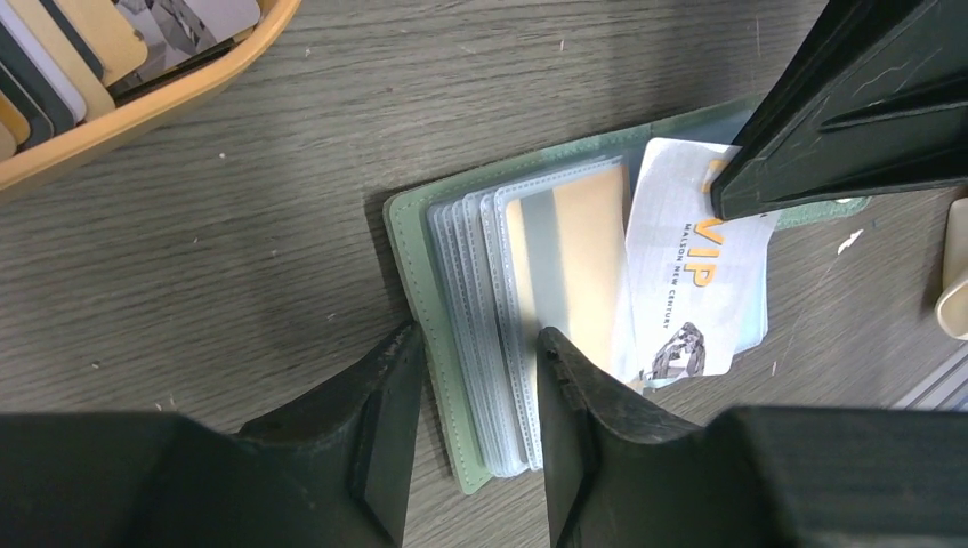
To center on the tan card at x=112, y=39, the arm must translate left.
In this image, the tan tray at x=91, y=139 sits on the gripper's left.
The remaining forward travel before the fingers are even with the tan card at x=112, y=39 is 0.2 inches.
